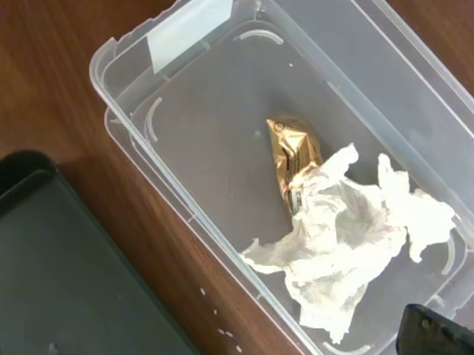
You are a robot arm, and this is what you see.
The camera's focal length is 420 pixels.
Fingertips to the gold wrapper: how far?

258 millimeters.

